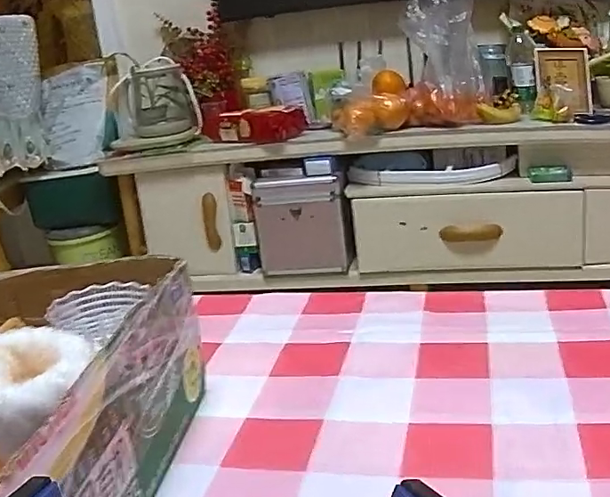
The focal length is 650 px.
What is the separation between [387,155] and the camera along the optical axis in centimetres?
152.0

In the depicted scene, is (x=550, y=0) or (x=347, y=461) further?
(x=550, y=0)

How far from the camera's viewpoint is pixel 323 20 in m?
1.656

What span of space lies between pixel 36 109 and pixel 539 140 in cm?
126.5

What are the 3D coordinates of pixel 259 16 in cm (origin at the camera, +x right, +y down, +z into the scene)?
(-10.4, -59.0, 164.0)

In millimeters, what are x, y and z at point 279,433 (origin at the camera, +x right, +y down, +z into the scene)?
(-15, 117, 420)

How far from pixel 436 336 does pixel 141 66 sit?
50.70 inches

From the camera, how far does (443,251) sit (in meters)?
1.489

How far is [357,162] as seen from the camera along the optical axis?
60.64 inches

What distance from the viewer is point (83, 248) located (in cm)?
170.4

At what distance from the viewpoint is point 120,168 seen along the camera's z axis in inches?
61.50

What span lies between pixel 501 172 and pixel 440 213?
6.82 inches

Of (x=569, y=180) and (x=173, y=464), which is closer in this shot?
(x=173, y=464)

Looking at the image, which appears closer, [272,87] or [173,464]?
[173,464]

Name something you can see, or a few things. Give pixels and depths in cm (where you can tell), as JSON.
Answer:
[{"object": "box", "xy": [123, 443]}, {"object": "TV cabinet", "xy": [443, 211], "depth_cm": 146.2}, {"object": "tablecloth", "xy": [532, 407], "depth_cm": 42.2}]

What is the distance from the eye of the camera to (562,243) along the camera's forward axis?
1.438 metres

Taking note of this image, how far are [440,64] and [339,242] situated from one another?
0.463 m

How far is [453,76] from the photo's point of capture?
1443 millimetres
